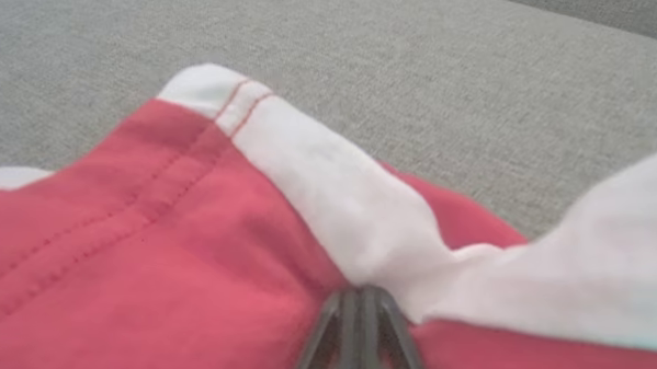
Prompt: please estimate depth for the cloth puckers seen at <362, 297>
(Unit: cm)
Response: 8.7

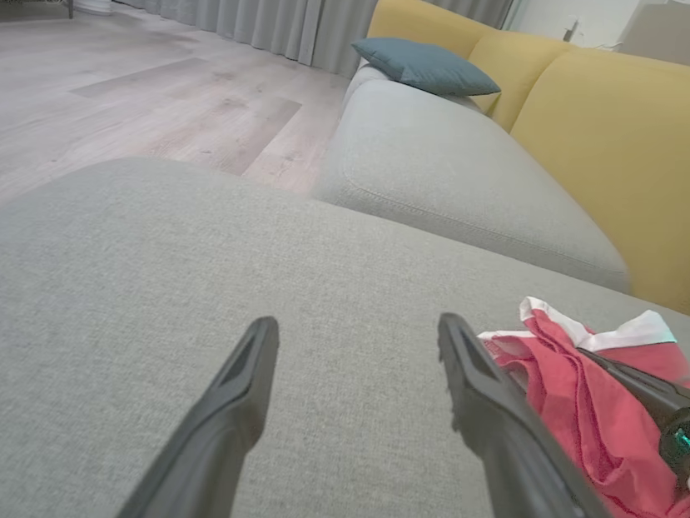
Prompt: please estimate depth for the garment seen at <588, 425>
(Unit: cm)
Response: 21.3

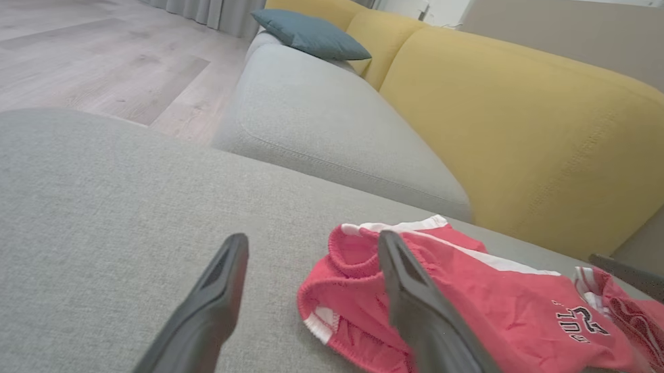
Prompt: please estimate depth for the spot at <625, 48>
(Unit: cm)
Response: 92.3

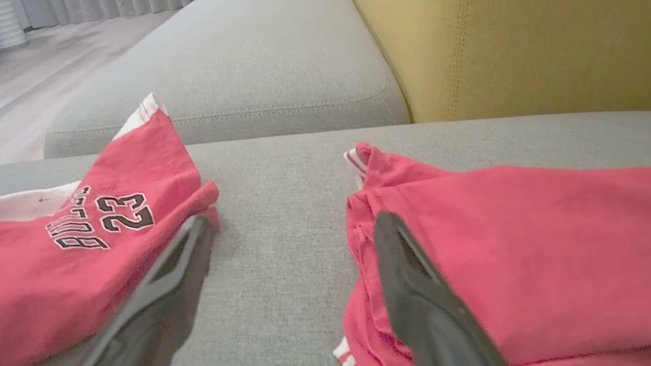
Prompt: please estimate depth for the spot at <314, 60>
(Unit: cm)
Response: 62.9

